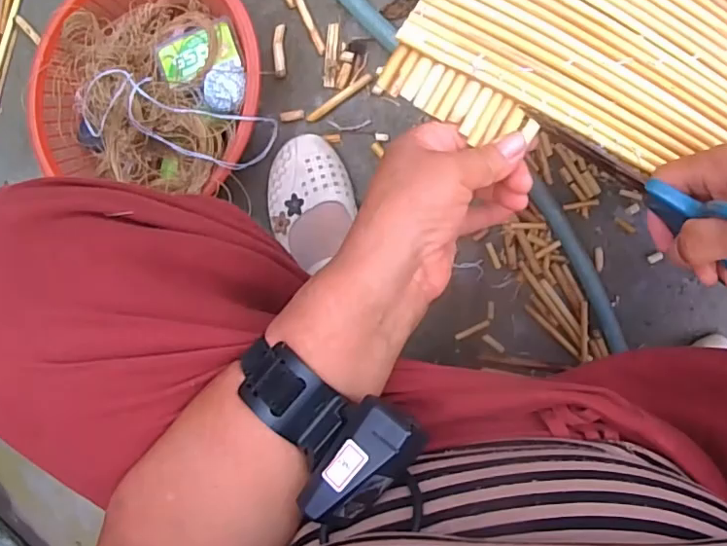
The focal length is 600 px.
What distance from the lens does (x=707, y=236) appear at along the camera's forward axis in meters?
0.250

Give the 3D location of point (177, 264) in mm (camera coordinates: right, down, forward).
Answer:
(-102, -4, 315)

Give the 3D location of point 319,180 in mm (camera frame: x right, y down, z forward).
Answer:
(-45, -92, 597)

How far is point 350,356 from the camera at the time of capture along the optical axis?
0.960 feet

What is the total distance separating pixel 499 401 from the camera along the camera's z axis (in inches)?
12.86

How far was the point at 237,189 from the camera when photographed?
56.5cm

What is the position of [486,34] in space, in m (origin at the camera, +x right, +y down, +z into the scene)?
(0.065, -0.134, 0.312)

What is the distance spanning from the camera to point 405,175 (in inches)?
11.68

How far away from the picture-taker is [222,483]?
0.281m

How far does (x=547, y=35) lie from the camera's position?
306 millimetres

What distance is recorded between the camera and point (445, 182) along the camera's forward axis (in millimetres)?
293

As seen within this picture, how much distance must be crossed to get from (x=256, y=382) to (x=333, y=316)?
0.050 m

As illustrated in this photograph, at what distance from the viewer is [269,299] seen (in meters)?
0.362
